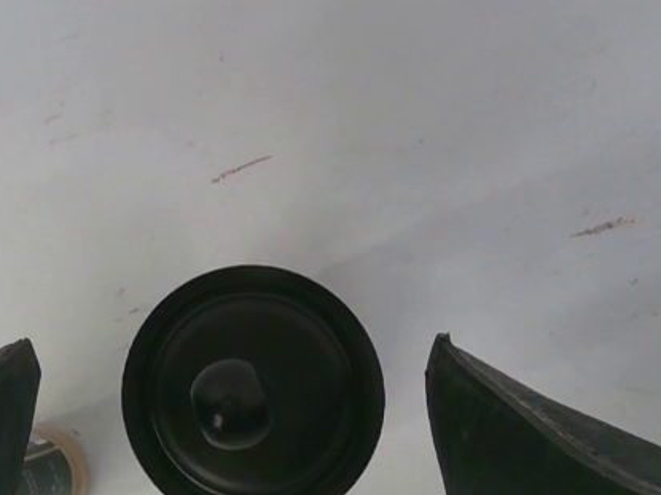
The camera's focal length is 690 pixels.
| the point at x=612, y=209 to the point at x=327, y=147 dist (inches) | 4.4 |
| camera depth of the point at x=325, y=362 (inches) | 6.2 |
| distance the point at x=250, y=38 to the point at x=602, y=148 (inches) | 5.7 |
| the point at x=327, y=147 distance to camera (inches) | 11.0 |
